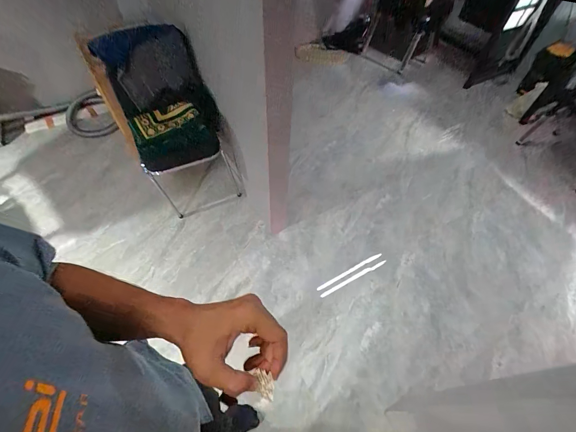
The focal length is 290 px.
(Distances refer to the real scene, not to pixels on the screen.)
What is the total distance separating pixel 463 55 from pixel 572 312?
1.782 m

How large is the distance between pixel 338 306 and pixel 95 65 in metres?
1.657

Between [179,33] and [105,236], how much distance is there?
1.162 m

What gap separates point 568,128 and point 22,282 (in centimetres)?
256.7

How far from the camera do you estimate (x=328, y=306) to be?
1.432 metres

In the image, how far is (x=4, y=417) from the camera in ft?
0.561

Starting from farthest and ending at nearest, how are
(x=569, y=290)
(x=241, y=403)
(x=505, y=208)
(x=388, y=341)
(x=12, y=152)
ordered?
(x=12, y=152) → (x=505, y=208) → (x=569, y=290) → (x=388, y=341) → (x=241, y=403)

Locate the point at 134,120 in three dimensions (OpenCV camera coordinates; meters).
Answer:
(-0.731, -0.454, 1.376)

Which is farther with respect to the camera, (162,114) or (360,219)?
(360,219)

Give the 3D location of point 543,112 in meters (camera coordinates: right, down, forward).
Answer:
(1.695, -0.687, 1.909)

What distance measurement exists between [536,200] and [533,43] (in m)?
1.109

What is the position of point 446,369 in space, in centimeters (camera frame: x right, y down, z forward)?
(64.2, 62.3, 116.7)

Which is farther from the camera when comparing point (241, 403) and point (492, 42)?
point (492, 42)

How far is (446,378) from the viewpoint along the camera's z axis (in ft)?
3.754

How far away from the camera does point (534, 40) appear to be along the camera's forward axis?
1932 millimetres

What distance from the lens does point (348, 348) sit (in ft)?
4.274

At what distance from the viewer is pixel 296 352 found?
1.292 meters

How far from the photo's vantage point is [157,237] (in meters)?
1.638

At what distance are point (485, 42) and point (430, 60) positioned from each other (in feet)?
1.146

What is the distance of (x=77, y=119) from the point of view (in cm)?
220.8

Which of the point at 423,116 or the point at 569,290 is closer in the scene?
the point at 569,290

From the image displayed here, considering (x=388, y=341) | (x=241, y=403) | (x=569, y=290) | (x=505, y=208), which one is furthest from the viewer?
(x=505, y=208)

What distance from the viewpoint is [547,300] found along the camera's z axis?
4.635 feet
